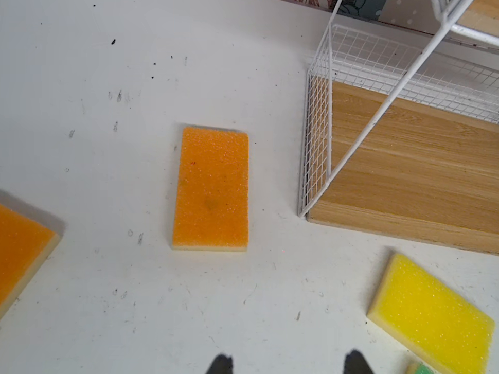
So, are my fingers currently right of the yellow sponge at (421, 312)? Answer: nope
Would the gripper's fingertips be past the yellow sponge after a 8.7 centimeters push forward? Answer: nope
